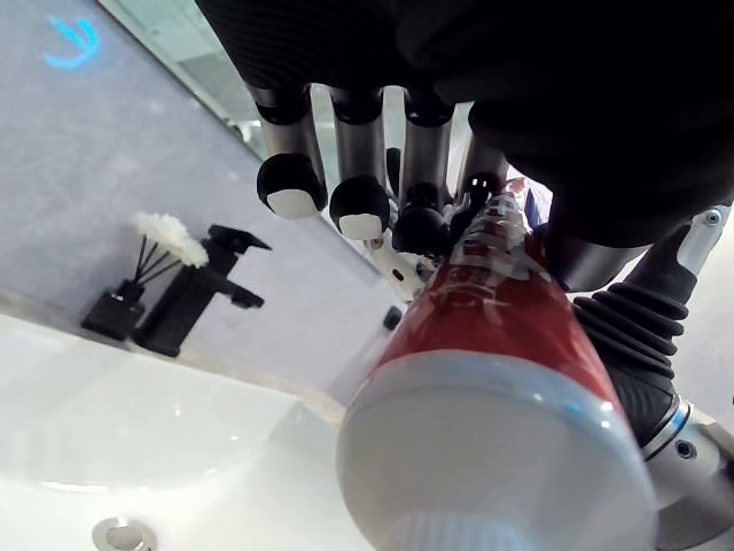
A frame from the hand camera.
(1) depth check: pixel 530,498 beyond pixel 516,271?
A. Yes
B. No
Solution: B. No
(2) depth check: the white cap @ 505,460 beyond pixel 93,328?
A. No
B. Yes
Solution: A. No
(3) depth check: pixel 145,324 beyond pixel 587,464?
A. No
B. Yes
Solution: B. Yes
(4) depth check: pixel 406,187 beyond pixel 244,62?
A. No
B. Yes
Solution: B. Yes
(5) What distance separates pixel 93,328 from the white cap @ 505,460?
A. 1368 millimeters
B. 550 millimeters
C. 867 millimeters
Solution: B. 550 millimeters
(6) how far apart pixel 244,62 and pixel 587,464
A. 61 millimeters
B. 102 millimeters
Solution: B. 102 millimeters
